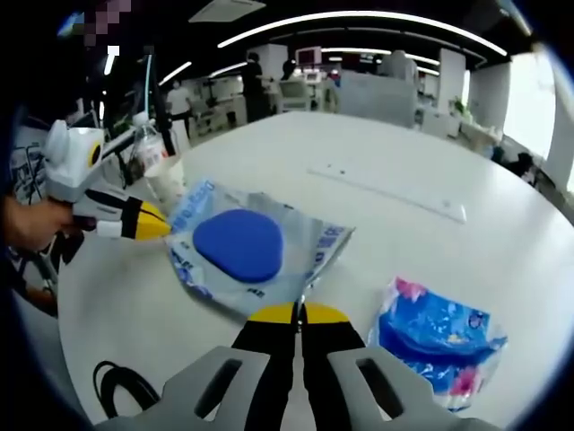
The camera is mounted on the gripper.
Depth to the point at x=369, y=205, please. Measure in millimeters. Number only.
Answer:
257
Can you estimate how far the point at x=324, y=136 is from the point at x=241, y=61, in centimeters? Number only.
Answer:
550.4
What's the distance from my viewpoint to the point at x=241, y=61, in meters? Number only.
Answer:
3.778
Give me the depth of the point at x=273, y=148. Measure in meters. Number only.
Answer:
0.447
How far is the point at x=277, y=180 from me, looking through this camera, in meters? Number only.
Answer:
0.322
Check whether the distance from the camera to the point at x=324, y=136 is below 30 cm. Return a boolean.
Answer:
False
